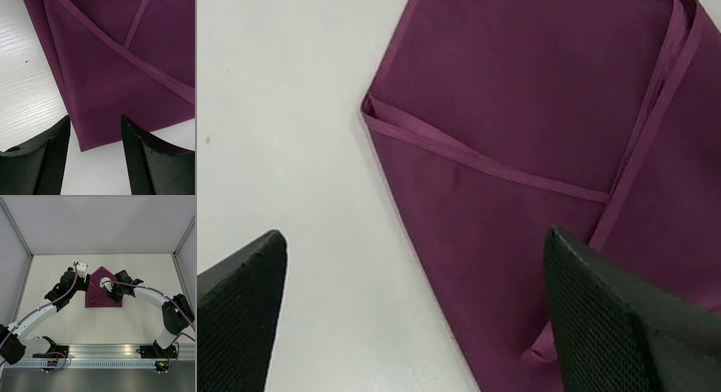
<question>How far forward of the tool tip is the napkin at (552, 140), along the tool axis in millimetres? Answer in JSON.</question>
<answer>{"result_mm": 178}</answer>
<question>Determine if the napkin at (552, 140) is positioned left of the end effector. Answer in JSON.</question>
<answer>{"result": false}</answer>
